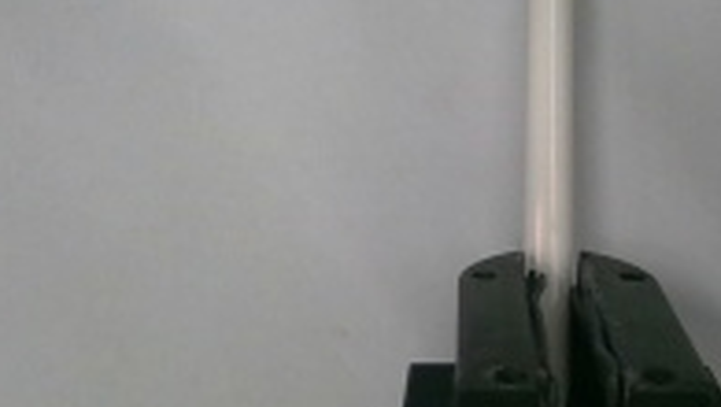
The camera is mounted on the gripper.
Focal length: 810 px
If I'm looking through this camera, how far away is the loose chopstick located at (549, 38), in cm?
~11.8 cm

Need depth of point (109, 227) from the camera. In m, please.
~0.130 m

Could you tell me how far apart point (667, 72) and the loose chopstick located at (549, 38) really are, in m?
~0.018 m

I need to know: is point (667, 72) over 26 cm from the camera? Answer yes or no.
no

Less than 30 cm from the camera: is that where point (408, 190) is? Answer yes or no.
yes

